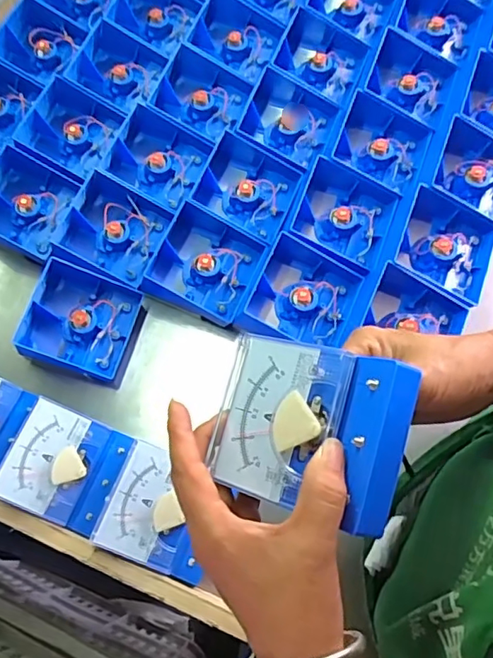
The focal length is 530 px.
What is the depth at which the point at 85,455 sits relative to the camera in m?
0.453

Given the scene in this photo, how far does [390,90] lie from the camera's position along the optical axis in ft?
1.954

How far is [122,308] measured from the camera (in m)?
0.517

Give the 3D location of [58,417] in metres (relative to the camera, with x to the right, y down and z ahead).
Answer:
(-0.162, 0.076, 0.449)

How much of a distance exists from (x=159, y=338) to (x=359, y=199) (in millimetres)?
251

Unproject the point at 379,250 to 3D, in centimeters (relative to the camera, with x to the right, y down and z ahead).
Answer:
(13.0, -7.6, 53.5)

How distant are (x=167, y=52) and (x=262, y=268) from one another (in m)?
0.295

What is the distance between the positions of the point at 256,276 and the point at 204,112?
0.201m

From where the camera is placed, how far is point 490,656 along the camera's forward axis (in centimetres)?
26.1

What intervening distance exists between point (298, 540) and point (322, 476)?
32 mm

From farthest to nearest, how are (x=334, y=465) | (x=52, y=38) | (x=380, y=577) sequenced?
(x=52, y=38) > (x=380, y=577) > (x=334, y=465)

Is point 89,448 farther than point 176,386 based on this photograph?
No

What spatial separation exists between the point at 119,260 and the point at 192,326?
0.325 ft

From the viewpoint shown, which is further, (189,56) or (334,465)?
(189,56)

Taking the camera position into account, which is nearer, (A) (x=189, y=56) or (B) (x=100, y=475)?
(B) (x=100, y=475)

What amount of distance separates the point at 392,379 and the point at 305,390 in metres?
0.047

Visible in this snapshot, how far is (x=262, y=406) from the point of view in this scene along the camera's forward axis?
308 millimetres

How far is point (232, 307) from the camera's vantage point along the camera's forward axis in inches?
20.30

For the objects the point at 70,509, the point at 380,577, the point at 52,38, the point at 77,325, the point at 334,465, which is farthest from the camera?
the point at 52,38

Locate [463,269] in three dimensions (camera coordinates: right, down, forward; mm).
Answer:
(210, -56, 531)

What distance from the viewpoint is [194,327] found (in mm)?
548

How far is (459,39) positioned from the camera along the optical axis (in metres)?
0.645

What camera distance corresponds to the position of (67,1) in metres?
0.654
